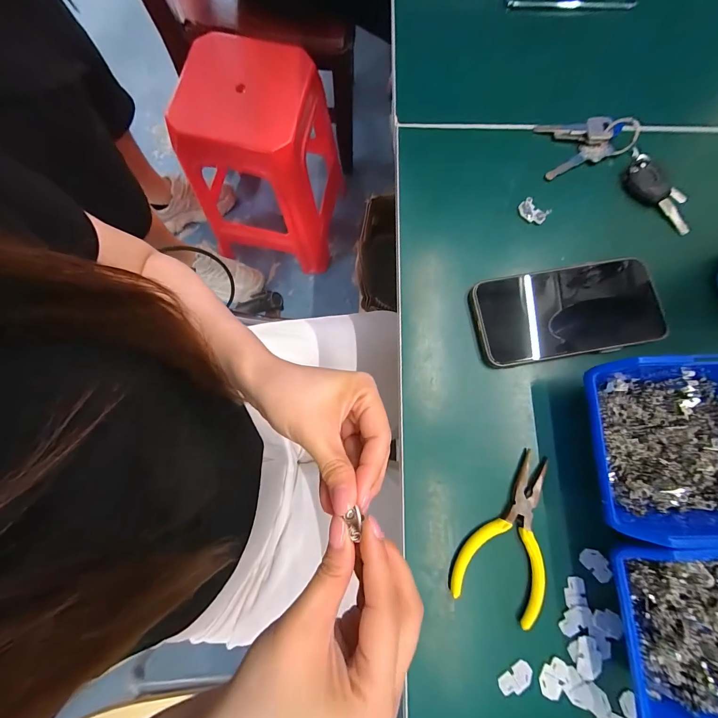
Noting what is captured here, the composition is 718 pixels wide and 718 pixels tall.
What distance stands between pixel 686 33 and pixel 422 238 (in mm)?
380

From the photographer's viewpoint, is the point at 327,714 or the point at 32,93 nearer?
the point at 327,714

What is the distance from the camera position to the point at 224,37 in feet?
2.396

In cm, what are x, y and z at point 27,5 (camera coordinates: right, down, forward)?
(-37.4, -39.8, 37.3)

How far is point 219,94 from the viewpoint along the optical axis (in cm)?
83.2

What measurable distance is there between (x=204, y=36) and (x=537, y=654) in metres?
1.161

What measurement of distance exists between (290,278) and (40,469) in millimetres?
984

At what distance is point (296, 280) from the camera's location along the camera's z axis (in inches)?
42.72

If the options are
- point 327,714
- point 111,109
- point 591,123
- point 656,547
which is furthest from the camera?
point 111,109

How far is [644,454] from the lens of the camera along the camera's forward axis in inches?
9.99

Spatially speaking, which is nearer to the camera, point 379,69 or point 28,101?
point 28,101

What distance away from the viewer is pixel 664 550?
0.208m

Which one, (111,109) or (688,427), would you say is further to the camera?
(111,109)

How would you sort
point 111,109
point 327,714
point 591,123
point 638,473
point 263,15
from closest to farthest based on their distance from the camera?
1. point 327,714
2. point 638,473
3. point 591,123
4. point 111,109
5. point 263,15

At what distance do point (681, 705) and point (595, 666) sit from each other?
0.046 m

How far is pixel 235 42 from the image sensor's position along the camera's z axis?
28.71 inches

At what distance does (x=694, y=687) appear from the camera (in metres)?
0.220

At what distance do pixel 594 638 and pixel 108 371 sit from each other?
38.8 cm

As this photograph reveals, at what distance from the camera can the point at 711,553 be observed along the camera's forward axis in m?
0.205

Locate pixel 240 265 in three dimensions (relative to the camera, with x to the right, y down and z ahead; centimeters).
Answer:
(-36.8, -29.1, 102.3)

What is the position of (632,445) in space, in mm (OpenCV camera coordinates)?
(212, 68, 257)

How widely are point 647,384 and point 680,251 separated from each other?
0.534ft

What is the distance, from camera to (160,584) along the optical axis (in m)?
0.200
